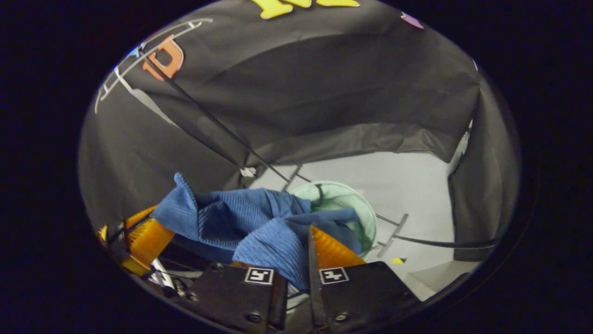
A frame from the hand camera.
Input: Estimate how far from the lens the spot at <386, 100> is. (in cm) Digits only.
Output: 60.0
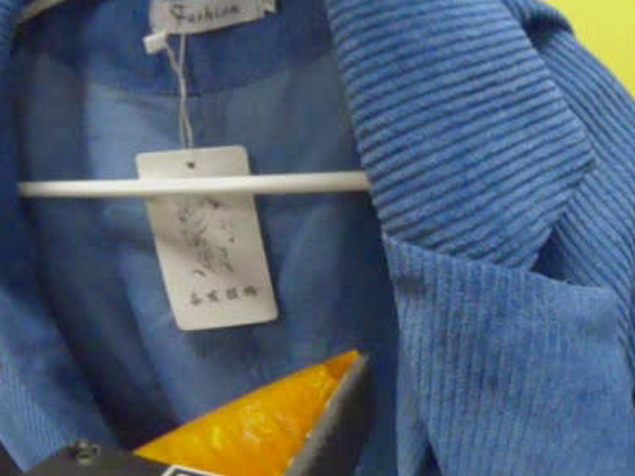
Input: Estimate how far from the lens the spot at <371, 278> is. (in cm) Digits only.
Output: 22.9
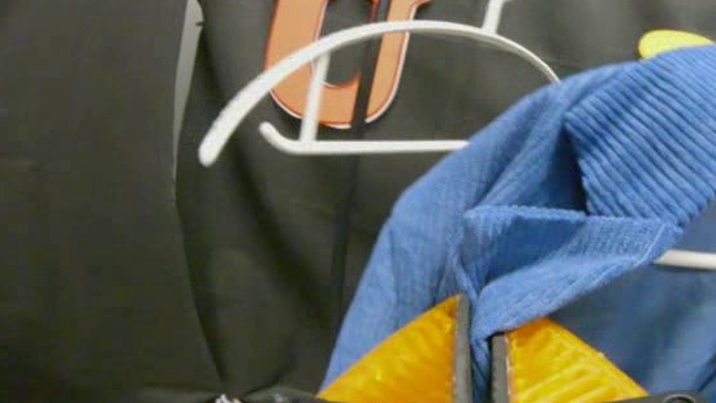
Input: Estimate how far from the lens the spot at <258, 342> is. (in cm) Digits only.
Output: 93.5
